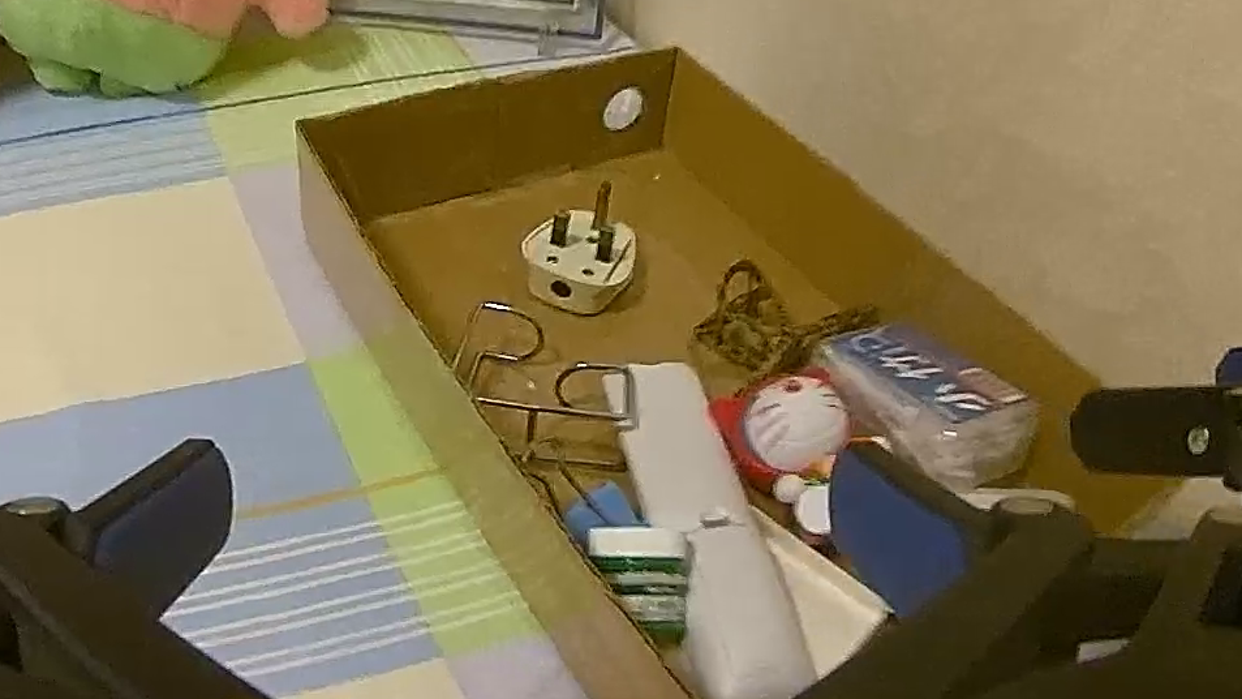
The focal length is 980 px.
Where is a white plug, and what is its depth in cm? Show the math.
Pixel: (580, 267)
Endpoints: (531, 291), (633, 230)
Apparent size = √((633 − 531)² + (291 − 230)²) = 119 px
Real size ≈ 5.6 cm
Depth = focal length × real size / apparent size = 980 × 5.6 / 119 = 46.1 cm
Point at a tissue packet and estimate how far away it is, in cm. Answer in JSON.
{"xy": [932, 404], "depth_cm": 32.7}
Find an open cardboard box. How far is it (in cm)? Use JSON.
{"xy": [482, 118], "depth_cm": 47.1}
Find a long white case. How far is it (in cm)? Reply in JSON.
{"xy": [716, 534], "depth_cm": 31.0}
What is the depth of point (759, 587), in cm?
29.6
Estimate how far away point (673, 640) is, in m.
0.289
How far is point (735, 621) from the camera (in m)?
0.286
